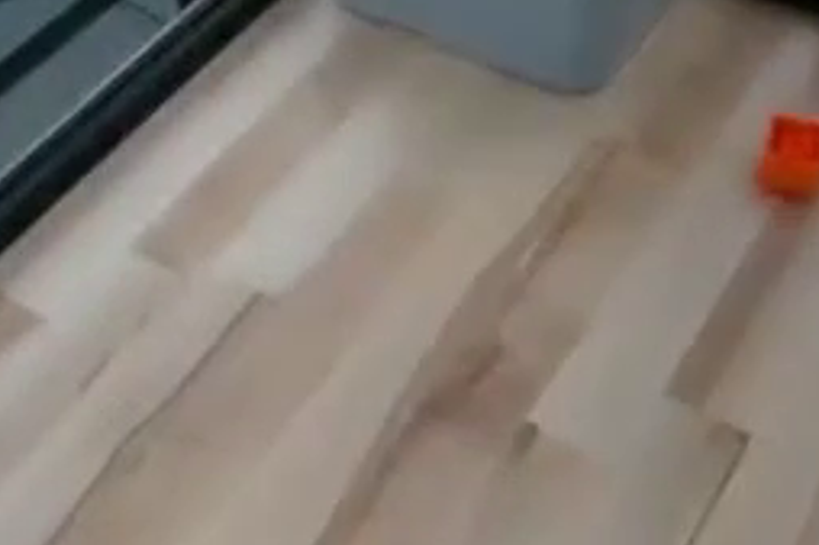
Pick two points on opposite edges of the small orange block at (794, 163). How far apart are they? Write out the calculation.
Physical size ≈ 4.1 cm
Opposite edges: (788, 196), (803, 117)
Apparent size = √((803 − 788)² + (196 − 117)²) = 80 px
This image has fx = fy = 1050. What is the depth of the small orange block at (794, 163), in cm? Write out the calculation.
Distance from the camera = focal length × physical size / apparent size = 1050 × 4.1 / 80 = 53.8 cm
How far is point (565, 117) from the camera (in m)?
0.559
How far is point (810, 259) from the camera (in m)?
0.499
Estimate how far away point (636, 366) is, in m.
0.472
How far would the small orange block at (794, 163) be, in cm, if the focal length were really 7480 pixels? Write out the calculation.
Distance from the camera = focal length × physical size / apparent size = 7480 × 4.1 / 80 = 383.3 cm
